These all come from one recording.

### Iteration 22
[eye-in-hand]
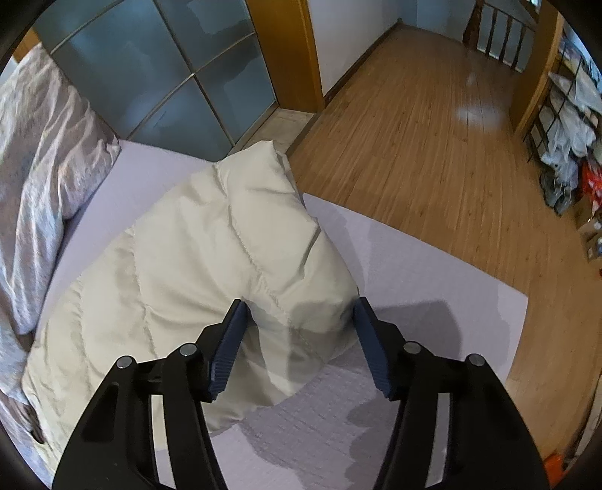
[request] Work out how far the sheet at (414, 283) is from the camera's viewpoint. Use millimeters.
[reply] 119

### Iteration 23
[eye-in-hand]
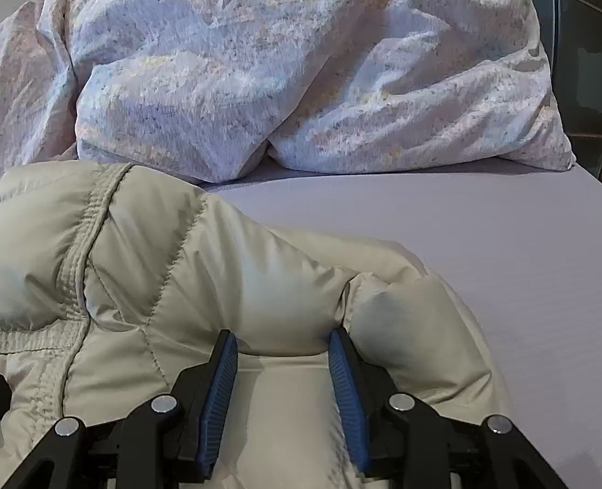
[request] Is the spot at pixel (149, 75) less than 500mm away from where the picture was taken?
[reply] Yep

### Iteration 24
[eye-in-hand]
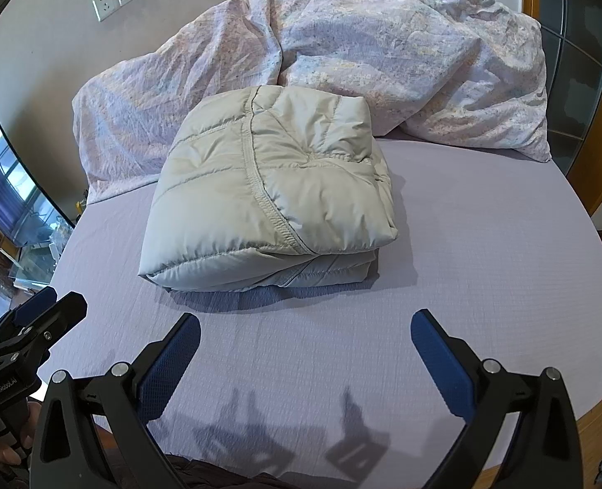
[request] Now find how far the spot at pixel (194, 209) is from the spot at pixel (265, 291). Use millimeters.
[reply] 122
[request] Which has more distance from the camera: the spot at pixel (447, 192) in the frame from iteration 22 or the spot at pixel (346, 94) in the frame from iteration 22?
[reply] spot at pixel (346, 94) in the frame from iteration 22
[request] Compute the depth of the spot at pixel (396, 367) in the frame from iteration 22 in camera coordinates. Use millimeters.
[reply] 64
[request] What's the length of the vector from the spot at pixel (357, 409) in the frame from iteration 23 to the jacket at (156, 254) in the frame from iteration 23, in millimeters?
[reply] 83
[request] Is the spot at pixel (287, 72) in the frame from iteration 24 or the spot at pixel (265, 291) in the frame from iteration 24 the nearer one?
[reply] spot at pixel (265, 291) in the frame from iteration 24
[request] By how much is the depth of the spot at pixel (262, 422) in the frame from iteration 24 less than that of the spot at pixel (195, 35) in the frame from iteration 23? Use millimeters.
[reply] 48
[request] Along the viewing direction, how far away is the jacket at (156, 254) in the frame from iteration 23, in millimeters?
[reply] 110
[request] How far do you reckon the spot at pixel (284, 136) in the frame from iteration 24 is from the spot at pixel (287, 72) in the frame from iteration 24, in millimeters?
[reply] 268
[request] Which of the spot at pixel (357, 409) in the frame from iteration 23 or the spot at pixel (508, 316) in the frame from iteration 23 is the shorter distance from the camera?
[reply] spot at pixel (357, 409) in the frame from iteration 23
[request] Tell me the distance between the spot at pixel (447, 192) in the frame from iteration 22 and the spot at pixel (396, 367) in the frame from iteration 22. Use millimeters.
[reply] 1037
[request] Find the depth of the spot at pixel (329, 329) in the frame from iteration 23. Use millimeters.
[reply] 112
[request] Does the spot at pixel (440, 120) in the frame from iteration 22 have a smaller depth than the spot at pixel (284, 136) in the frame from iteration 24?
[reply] Nope
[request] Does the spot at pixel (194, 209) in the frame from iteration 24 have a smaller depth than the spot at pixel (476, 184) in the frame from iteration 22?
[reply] Yep
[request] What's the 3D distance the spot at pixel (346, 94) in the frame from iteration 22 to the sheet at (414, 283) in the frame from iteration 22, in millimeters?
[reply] 1433
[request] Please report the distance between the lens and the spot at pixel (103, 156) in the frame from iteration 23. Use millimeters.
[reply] 273
